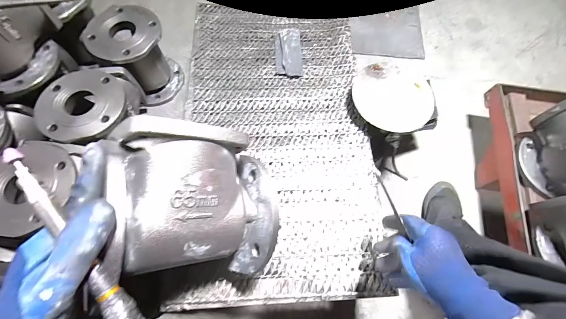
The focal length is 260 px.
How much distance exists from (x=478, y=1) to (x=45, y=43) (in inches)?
54.29

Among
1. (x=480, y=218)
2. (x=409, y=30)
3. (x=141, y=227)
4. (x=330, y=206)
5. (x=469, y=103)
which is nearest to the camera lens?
(x=141, y=227)

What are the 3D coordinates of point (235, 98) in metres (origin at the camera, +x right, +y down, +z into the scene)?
(-0.105, -0.135, 0.587)

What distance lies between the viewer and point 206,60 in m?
0.615

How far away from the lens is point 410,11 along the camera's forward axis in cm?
94.8

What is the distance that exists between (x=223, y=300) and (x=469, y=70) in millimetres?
996

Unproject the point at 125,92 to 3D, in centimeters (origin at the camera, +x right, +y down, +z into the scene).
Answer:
(-35.4, -15.0, 59.4)

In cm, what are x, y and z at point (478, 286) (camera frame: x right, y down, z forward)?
(19.5, 12.7, 26.4)

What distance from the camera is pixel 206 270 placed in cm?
45.0

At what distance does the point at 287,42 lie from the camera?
2.048 feet

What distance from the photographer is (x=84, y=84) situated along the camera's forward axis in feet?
1.897

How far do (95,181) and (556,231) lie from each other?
816mm

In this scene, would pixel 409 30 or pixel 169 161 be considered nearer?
pixel 169 161

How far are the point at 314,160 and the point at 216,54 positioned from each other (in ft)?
1.125

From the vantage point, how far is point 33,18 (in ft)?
1.749

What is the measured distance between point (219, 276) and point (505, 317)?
378mm

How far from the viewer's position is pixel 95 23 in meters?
0.644

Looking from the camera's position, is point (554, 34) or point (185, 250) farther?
point (554, 34)

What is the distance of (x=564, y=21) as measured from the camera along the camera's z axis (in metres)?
0.971

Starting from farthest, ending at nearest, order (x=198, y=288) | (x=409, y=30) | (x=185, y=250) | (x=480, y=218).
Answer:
(x=409, y=30) > (x=480, y=218) > (x=198, y=288) > (x=185, y=250)

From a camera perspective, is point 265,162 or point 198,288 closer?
point 198,288

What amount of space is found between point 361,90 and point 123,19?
1.950 feet

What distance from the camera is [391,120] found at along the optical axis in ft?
1.753
